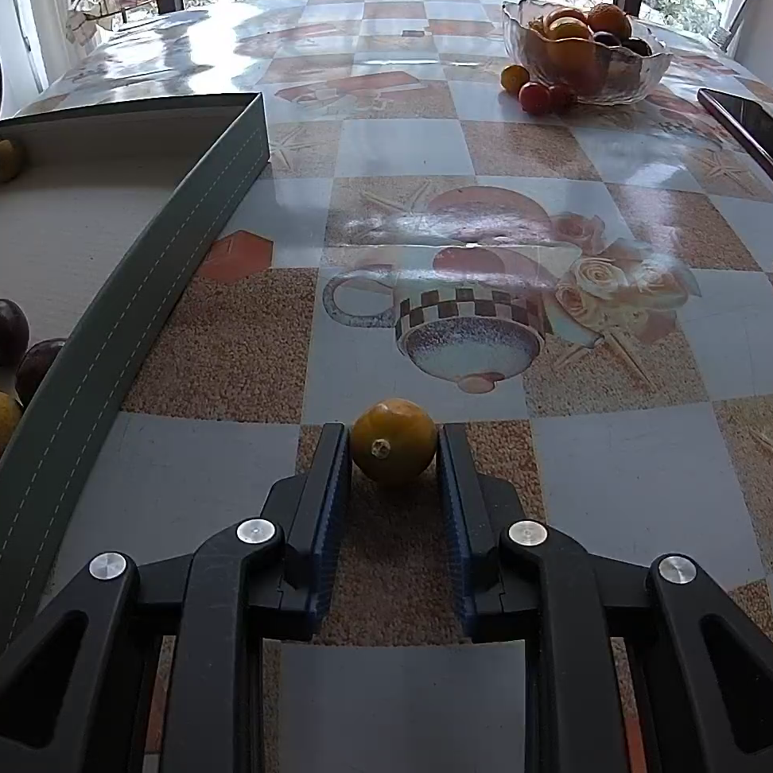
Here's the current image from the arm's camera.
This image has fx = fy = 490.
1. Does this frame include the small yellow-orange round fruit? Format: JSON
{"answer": true}
